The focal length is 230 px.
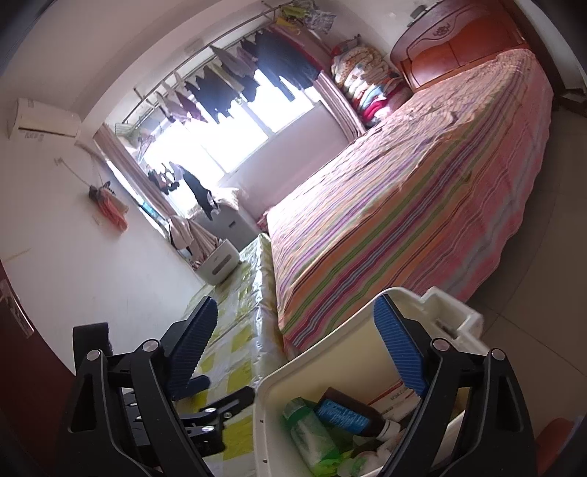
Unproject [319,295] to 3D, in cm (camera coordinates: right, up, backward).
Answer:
(4.6, -10.0, -39.9)

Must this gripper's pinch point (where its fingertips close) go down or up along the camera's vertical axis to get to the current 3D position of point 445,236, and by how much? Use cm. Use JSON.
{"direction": "up", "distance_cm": 4.4}

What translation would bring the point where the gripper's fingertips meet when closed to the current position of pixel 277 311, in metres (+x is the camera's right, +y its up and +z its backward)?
(-0.040, -0.124, -0.361)

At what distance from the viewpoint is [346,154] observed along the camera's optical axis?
4.445 ft

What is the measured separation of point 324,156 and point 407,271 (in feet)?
8.950

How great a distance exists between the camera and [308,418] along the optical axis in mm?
194

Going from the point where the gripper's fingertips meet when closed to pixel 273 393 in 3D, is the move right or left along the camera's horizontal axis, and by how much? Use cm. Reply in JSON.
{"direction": "left", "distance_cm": 2.6}

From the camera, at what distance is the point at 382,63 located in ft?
6.164

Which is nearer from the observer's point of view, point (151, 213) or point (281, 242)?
point (281, 242)

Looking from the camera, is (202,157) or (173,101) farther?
(202,157)

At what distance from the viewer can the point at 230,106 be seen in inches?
84.50

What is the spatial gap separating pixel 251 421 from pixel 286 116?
315.9cm

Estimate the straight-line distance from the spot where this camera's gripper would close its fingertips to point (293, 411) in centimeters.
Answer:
17.3

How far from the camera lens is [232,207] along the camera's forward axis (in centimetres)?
226.7

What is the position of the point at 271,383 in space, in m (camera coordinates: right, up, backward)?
(-0.027, -0.169, -0.226)

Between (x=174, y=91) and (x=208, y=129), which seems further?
(x=208, y=129)

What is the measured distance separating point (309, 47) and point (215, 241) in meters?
2.888

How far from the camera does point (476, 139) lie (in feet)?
1.266

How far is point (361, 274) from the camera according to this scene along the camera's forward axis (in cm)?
40.2

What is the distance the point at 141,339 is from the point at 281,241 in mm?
871

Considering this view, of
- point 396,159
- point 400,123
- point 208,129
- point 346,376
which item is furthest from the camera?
point 208,129

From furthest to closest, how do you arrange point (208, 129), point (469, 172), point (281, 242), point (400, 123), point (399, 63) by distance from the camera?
1. point (208, 129)
2. point (399, 63)
3. point (400, 123)
4. point (281, 242)
5. point (469, 172)

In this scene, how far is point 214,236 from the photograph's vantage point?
2074mm

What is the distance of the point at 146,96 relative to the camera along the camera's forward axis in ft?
5.536

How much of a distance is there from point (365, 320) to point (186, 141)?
309.3 cm

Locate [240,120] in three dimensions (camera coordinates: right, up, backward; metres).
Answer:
(-0.717, 1.586, -2.625)

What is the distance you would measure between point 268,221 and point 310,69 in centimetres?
193.5
